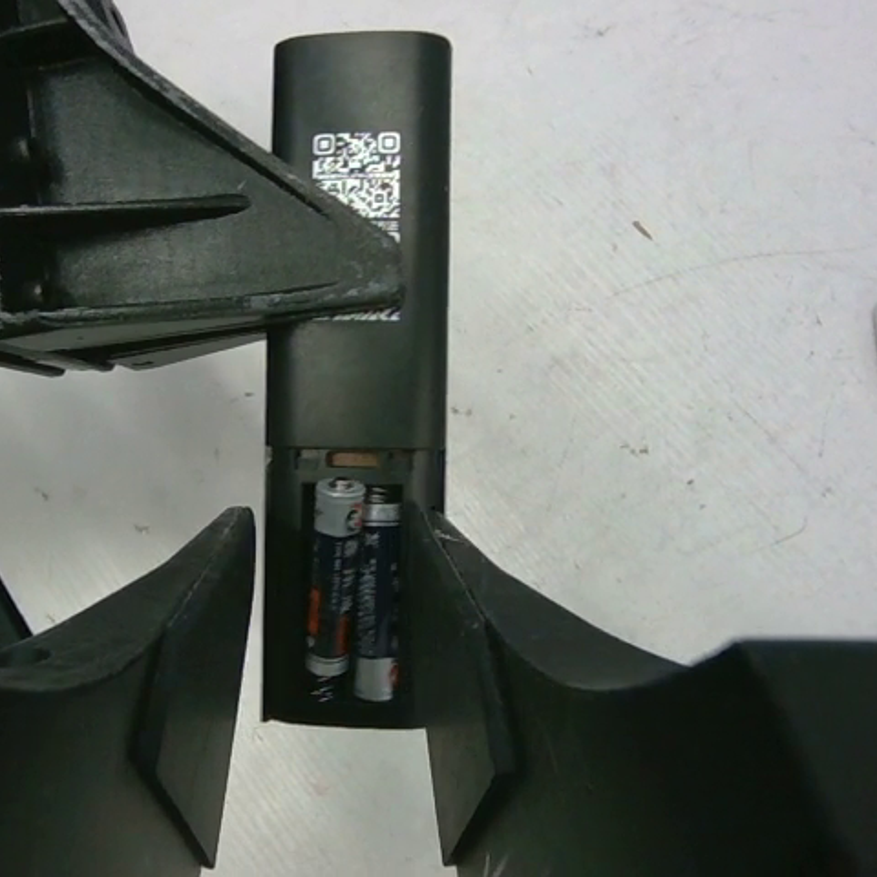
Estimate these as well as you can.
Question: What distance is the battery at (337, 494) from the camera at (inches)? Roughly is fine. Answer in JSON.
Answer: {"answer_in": 6}

